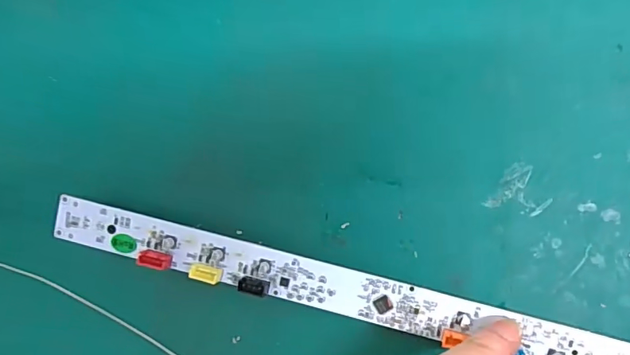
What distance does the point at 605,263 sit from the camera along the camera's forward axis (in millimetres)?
200

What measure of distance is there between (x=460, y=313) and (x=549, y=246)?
0.164ft

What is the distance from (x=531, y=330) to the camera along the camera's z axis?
200 mm

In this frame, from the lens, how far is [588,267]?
0.662 ft

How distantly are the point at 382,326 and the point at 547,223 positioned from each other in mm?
88

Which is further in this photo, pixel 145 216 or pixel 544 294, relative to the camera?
pixel 145 216

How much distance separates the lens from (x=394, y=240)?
0.729 ft

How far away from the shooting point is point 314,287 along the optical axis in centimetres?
21.9

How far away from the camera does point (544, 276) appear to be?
20.6 cm

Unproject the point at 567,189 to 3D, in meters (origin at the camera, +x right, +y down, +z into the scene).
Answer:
(0.112, 0.006, 0.206)

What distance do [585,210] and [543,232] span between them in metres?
0.020

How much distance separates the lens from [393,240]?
0.730 feet

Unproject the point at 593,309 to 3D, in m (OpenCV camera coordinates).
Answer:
(0.124, 0.059, 0.201)

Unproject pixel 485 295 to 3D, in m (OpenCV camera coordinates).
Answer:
(0.079, 0.054, 0.212)

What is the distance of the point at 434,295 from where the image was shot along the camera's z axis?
0.210m

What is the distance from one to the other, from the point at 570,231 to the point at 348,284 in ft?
0.336

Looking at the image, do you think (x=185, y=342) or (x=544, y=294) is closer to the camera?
(x=544, y=294)

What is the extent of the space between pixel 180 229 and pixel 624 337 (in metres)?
0.206

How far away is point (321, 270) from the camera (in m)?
0.220

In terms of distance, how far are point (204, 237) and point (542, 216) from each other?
155 millimetres
